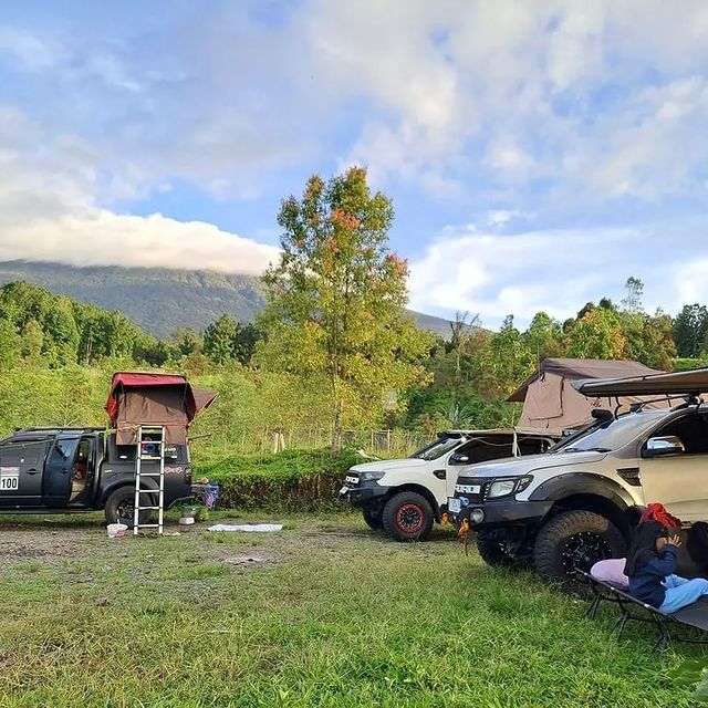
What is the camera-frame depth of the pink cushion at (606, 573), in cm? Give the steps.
Edge pixels: (590, 576), (627, 576)
True span across the line of sight ≈ 27.0 cm
Span in pixels = 627 - 590 = 37 px
Focal length ≈ 690 px
Depth = focal length · true span / span in pixels = 690 · 27.0 / 37 = 503.5 cm
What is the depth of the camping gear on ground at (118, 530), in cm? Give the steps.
Edge pixels: (106, 530), (126, 530)
True span across the line of sight ≈ 29.0 cm
Span in pixels = 126 - 106 = 20 px
Depth = focal length · true span / span in pixels = 690 · 29.0 / 20 = 1000.5 cm
